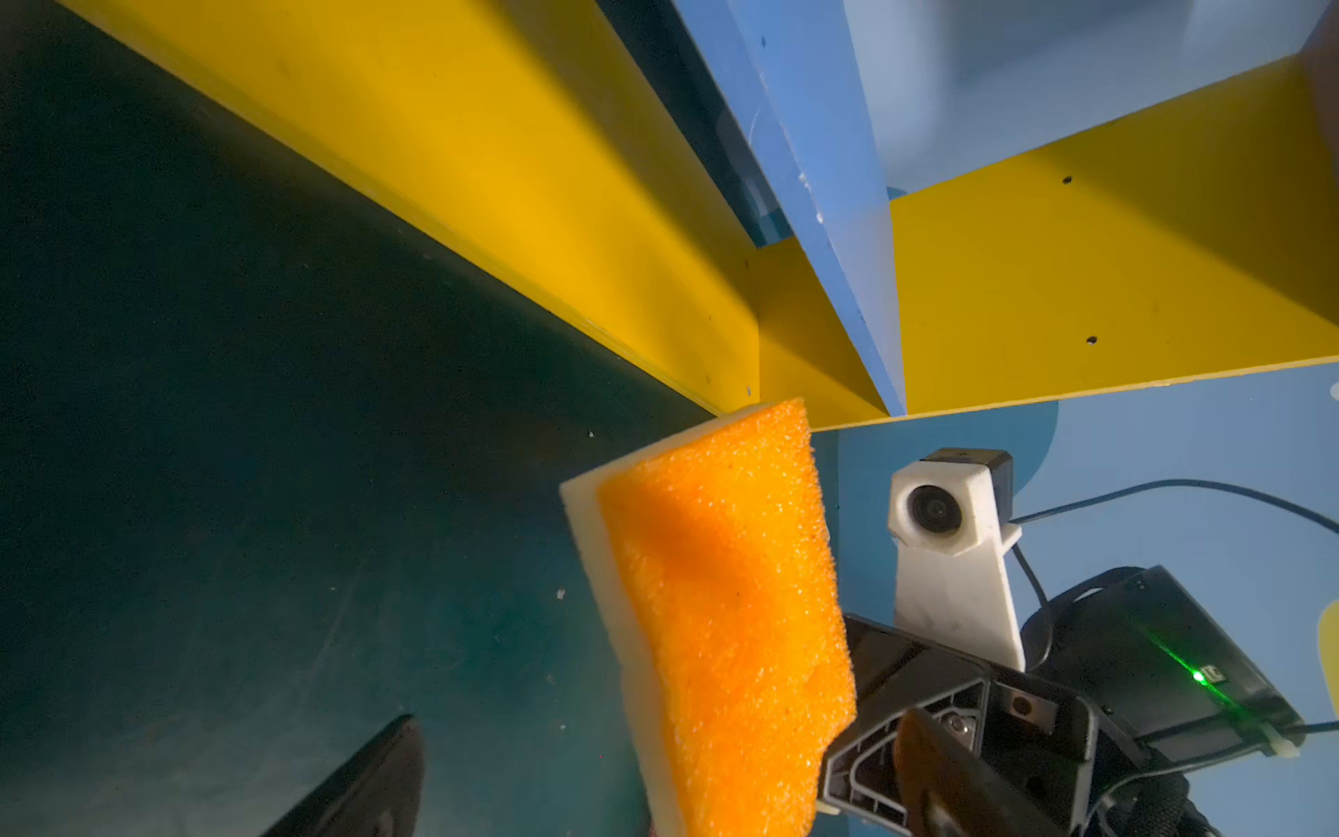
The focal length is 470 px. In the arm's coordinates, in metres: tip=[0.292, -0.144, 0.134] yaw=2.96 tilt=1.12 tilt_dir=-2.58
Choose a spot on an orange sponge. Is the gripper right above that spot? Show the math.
Orange sponge: pixel (699, 530)
Spot straight below the gripper: (345, 668)
Gap right in the picture ≈ 0.015 m
Gap up in the picture ≈ 0.039 m
Picture right, in the arm's axes = (cos(yaw), sin(yaw)) = (cos(2.96), sin(2.96)) = (-0.984, 0.181)
Picture up, in the arm's axes = (-sin(yaw), cos(yaw)) = (-0.181, -0.984)
Move = gap right × picture right + gap up × picture up = 0.015 × (-0.984, 0.181) + 0.039 × (-0.181, -0.984) = (-0.022, -0.036) m
New position = tip + move = (0.292, -0.144) + (-0.022, -0.036) = (0.270, -0.180) m
Distance to move = √((-0.022)² + (-0.036)²) = 0.042 m
Lined up (within 0.02 m)? 0.042 ≥ 0.02, so no
